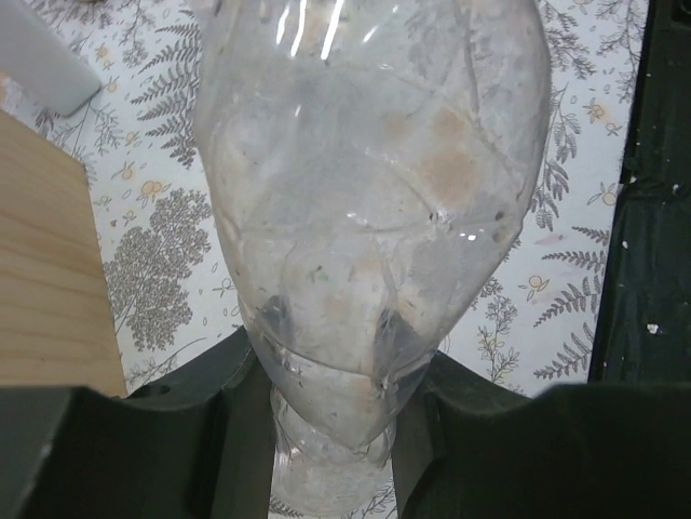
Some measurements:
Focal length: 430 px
**What's the camera's distance to the bottle at (x=367, y=184)? Use a full sentence.**
In this image, the depth of the bottle at (x=367, y=184) is roughly 67 millimetres.

**How far does the camera sit from the spot at pixel (x=338, y=70)? Use a full sentence.**
From the lens, the spot at pixel (x=338, y=70) is about 64 millimetres away.

**The spot at pixel (x=208, y=214) or the spot at pixel (x=590, y=275), farther from camera? Use a full sentence.**
When the spot at pixel (x=208, y=214) and the spot at pixel (x=590, y=275) are compared by camera distance, the farther is the spot at pixel (x=208, y=214).

**Depth-wise, the spot at pixel (x=24, y=290) or the spot at pixel (x=271, y=43): which comes first? Use a full sentence.**
The spot at pixel (x=24, y=290) and the spot at pixel (x=271, y=43) differ in depth, and the closer of them is the spot at pixel (x=271, y=43).

**Range to the spot at pixel (x=55, y=289)? Use a full sentence.**
By my estimate, the spot at pixel (x=55, y=289) is 258 millimetres from the camera.

**Tell me the distance between the camera and the spot at pixel (x=246, y=202). Use a full sentence.**
The image puts the spot at pixel (x=246, y=202) at a depth of 69 millimetres.

**I want to know how far the bottle at (x=367, y=184) is from the spot at pixel (x=55, y=289). Use a full sentence.**
distance from the bottle at (x=367, y=184) to the spot at pixel (x=55, y=289) is roughly 262 millimetres

